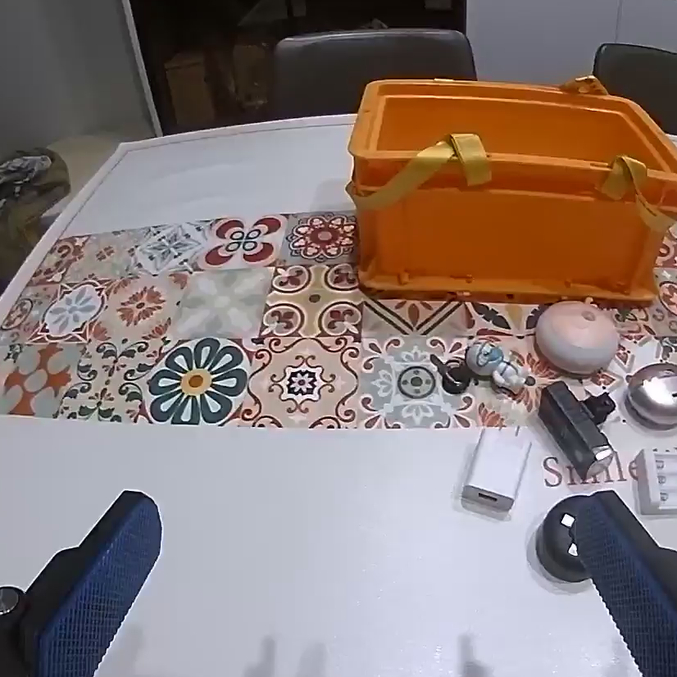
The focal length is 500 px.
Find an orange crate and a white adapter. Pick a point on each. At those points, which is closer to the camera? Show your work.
Orange crate: pixel (558, 223), depth ~ 39.0 cm
White adapter: pixel (498, 460), depth ~ 32.6 cm
Comparison: 32.6 < 39.0
Answer: white adapter
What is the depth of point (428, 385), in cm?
39.9
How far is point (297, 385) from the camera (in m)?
0.407
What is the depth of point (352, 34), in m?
0.789
